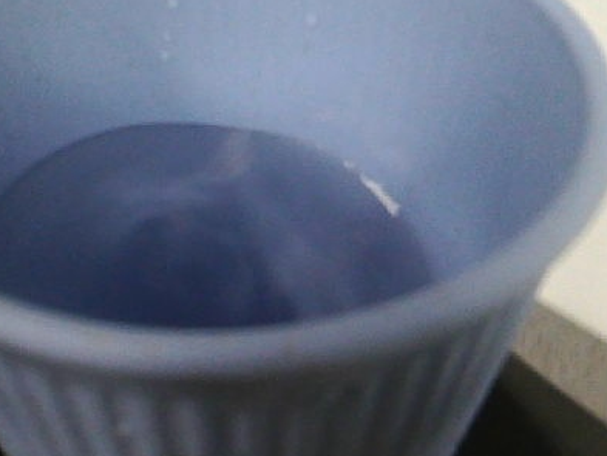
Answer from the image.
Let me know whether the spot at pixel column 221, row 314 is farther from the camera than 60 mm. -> yes
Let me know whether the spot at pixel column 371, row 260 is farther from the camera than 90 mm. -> yes
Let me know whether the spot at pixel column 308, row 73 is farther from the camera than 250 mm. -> no
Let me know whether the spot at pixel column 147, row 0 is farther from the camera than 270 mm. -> no
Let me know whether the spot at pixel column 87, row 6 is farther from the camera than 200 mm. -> no
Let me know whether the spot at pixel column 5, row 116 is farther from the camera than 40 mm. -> yes
